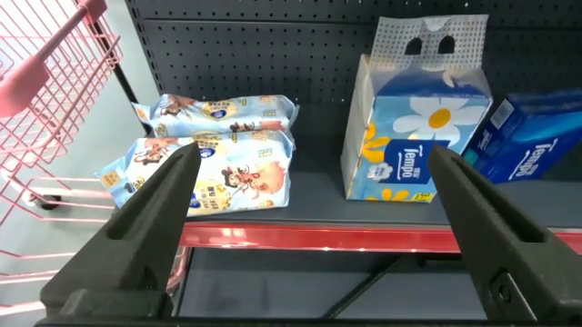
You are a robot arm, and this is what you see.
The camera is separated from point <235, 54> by 571 millimetres.
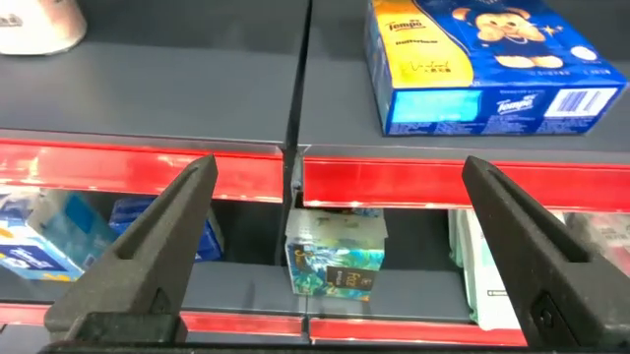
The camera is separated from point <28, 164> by 256 millimetres.
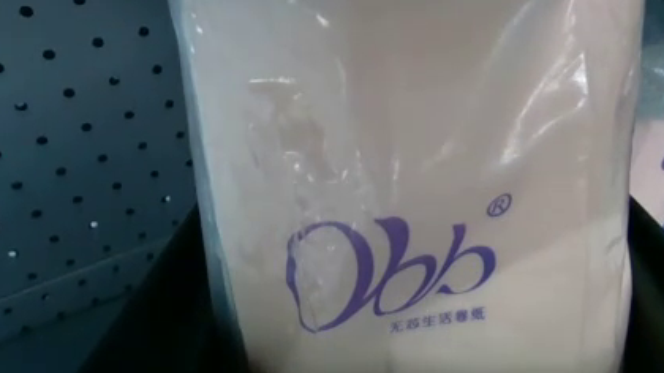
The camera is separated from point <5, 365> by 408 millimetres.
